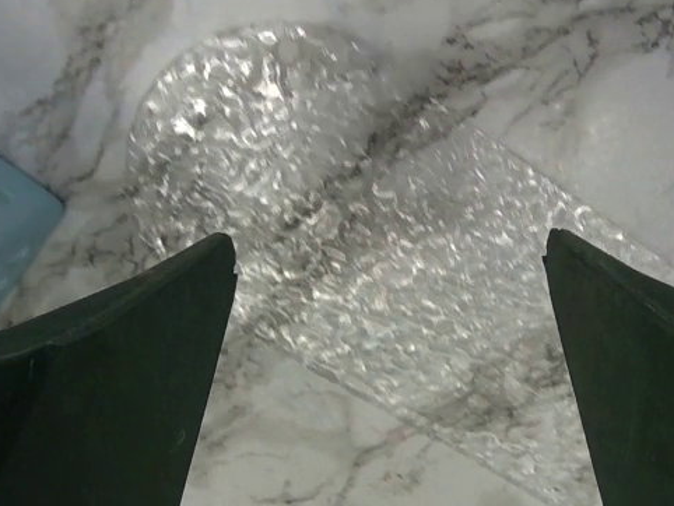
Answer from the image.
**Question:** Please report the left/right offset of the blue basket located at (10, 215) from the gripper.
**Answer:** 12.5 cm left, approximately.

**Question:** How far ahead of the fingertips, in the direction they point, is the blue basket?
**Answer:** 2.3 cm or so.

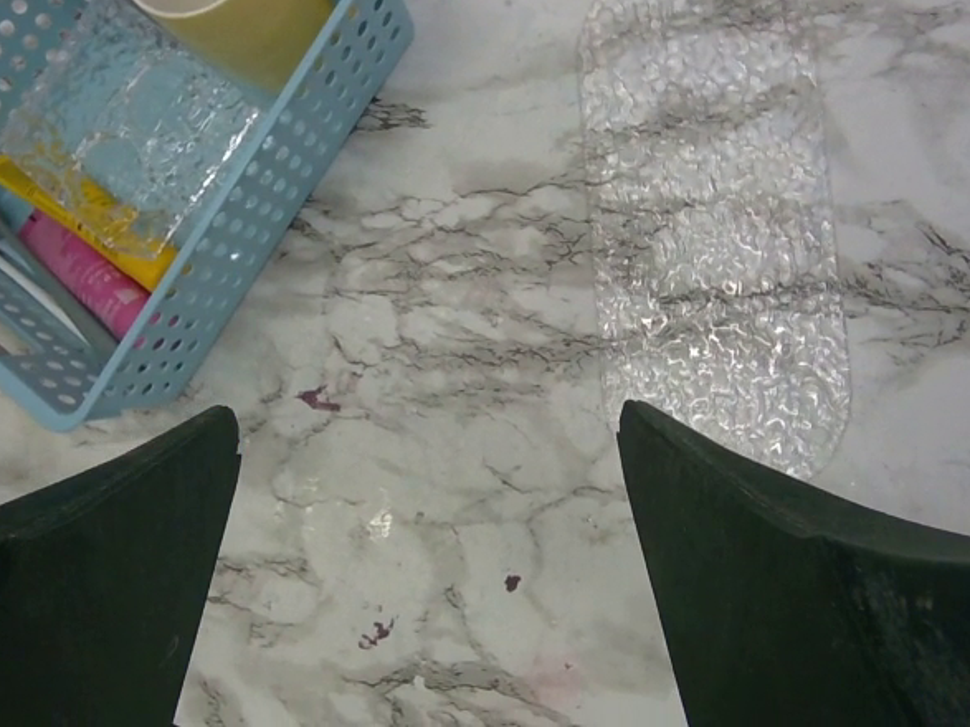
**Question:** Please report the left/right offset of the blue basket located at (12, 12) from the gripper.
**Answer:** 24.8 cm left, approximately.

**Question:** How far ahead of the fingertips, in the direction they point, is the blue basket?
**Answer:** 30.2 cm or so.

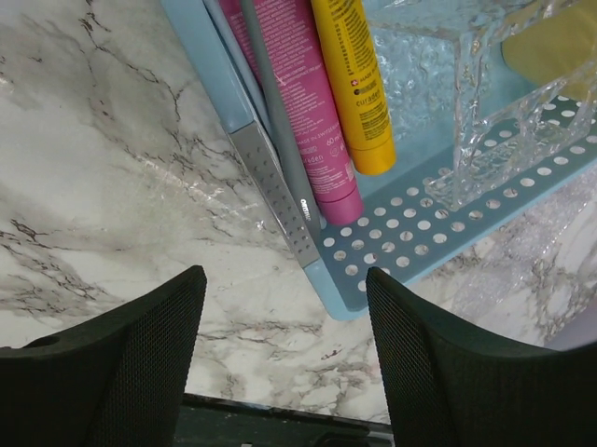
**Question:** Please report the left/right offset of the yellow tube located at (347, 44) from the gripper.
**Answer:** 3.0 cm right, approximately.

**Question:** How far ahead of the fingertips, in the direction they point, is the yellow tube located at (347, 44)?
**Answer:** 10.4 cm or so.

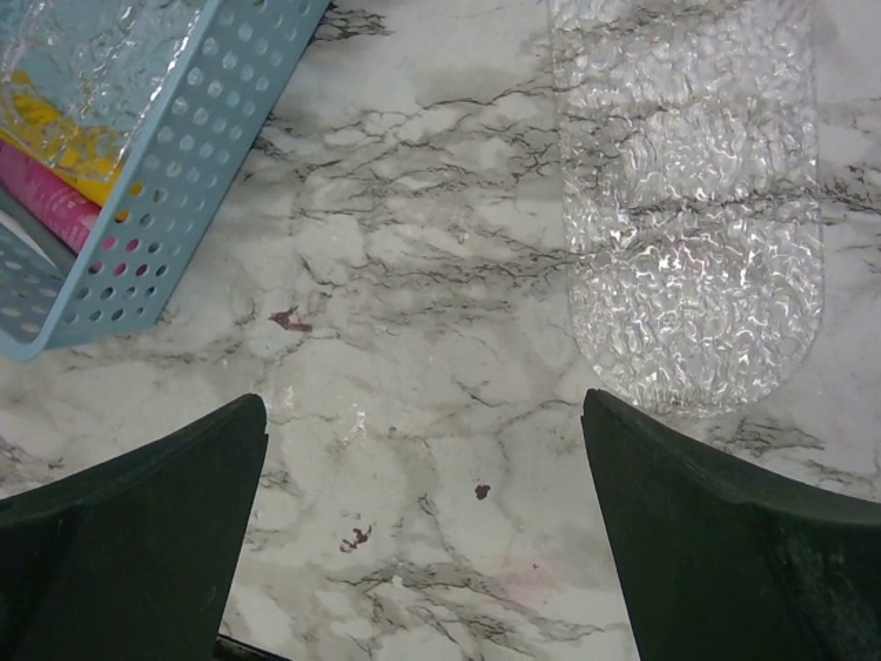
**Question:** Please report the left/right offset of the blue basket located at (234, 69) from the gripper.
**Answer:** 9.5 cm left, approximately.

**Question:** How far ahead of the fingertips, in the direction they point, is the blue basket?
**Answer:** 18.3 cm or so.

